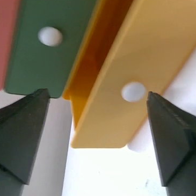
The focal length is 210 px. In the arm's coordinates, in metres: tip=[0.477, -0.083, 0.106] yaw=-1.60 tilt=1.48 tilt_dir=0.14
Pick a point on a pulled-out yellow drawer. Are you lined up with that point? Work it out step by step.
Pulled-out yellow drawer: at (143, 48)
Spot straight below the gripper: (187, 113)
Error right in the image ≈ 0.010 m (measured parallel to the ground, though from here the point appears left of the landing spot)
Error up in the image ≈ 0.045 m
Image right, in the arm's axes = (cos(yaw), sin(yaw)) = (cos(-1.60), sin(-1.60)) = (-0.029, -1.000)
Image up, in the arm's axes = (-sin(yaw), cos(yaw)) = (1.000, -0.029)
Move = error right × image right + error up × image up = 0.010 × (-0.029, -1.000) + 0.045 × (1.000, -0.029) = (0.045, -0.011) m
New position = tip + move = (0.477, -0.083) + (0.045, -0.011) = (0.522, -0.094) m
Length of the move = √(0.045² + (-0.011)²) = 0.046 m
Lined up (within 0.02 m)? 0.046 ≥ 0.02, so no
